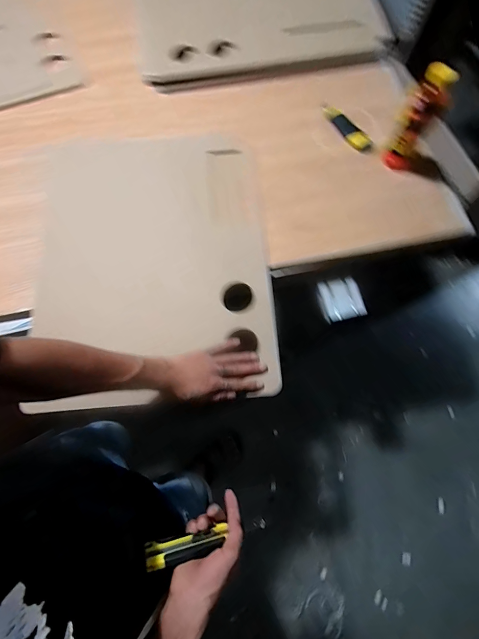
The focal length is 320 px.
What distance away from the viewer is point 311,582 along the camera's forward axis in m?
1.20

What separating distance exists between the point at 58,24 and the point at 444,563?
220.3 centimetres

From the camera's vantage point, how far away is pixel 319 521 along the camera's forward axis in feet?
4.16

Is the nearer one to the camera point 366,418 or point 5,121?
point 5,121

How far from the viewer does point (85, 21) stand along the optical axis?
0.92 meters

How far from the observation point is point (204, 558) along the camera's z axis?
1.420ft

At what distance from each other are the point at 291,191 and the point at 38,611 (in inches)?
29.23

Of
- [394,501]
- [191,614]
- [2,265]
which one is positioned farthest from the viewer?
[394,501]

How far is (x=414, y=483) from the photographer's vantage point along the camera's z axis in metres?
1.37

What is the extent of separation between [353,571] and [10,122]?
1785mm

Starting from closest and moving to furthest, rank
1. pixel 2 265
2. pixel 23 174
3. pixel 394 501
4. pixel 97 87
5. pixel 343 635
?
pixel 2 265 → pixel 23 174 → pixel 97 87 → pixel 343 635 → pixel 394 501

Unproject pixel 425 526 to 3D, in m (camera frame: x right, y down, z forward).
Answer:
(0.722, 0.803, 1.241)

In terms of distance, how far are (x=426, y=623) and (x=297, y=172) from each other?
1.55m

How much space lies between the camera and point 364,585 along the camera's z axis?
46.26 inches

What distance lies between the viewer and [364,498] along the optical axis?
129.3cm

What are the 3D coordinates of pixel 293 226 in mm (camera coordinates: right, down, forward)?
(116, -199, 682)

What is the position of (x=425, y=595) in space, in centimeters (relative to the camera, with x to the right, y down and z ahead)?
(67.1, 99.6, 115.4)

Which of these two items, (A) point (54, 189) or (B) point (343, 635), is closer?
(A) point (54, 189)

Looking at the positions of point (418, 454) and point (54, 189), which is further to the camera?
point (418, 454)

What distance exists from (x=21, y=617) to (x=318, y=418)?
124.3 centimetres

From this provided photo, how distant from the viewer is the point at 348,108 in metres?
0.79

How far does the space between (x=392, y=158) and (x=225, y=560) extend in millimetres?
825

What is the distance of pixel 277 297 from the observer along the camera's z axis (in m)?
1.40
